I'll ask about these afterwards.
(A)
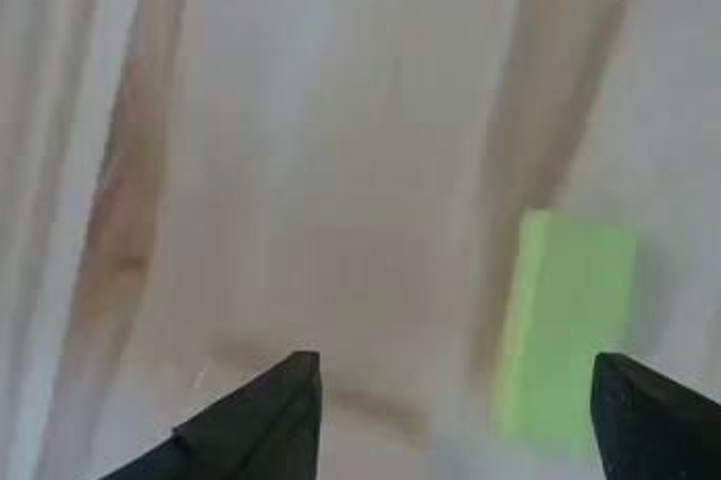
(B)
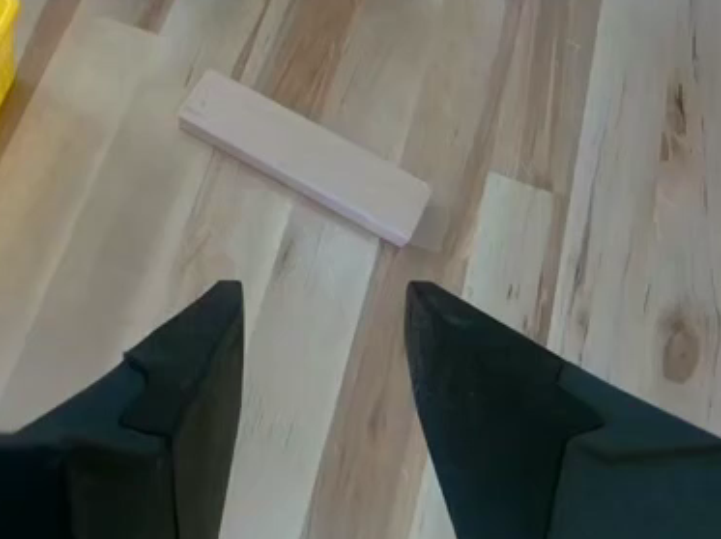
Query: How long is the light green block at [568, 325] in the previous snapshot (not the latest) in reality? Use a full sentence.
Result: End to end, the light green block at [568, 325] in the previous snapshot (not the latest) spans about 67 mm.
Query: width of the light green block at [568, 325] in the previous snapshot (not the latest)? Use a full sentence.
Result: The width of the light green block at [568, 325] in the previous snapshot (not the latest) is 34 mm.
